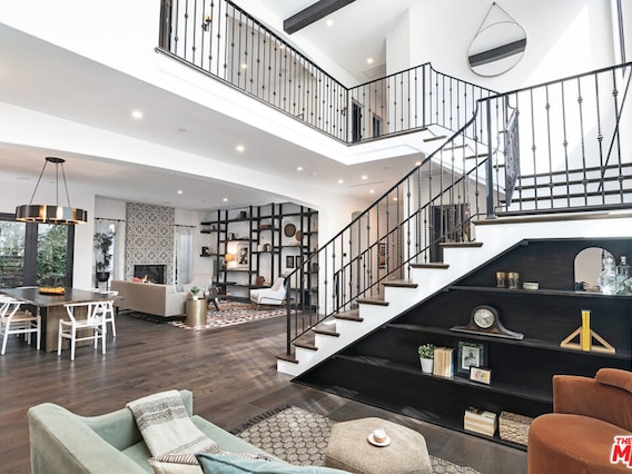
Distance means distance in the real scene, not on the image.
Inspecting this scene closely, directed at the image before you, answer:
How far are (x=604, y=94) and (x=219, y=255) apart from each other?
10852 mm

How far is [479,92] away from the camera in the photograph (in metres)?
6.71

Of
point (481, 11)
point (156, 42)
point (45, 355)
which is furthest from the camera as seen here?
point (481, 11)

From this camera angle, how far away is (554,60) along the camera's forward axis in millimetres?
5949

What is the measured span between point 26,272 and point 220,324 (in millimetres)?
5162

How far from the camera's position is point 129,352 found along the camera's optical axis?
194 inches

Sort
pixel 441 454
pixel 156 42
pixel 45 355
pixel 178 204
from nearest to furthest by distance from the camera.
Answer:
pixel 441 454 → pixel 156 42 → pixel 45 355 → pixel 178 204

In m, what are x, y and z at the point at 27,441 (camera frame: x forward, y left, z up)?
(2.55, 2.23, -1.57)

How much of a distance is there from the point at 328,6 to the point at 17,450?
309 inches

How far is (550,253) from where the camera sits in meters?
2.87

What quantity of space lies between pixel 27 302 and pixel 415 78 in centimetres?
754

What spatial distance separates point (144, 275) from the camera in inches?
421

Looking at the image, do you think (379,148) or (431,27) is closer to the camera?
(379,148)

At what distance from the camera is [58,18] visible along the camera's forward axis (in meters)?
2.72

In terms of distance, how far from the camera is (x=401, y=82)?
6966 millimetres

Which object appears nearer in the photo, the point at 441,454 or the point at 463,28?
the point at 441,454

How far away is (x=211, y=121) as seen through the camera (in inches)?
169

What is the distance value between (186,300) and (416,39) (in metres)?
7.42

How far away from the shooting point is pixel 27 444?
250 cm

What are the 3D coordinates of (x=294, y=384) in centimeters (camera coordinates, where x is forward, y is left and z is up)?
(383, 25, -168)

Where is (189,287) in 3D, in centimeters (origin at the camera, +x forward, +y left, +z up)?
(812, 308, -123)

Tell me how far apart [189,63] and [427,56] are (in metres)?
5.48
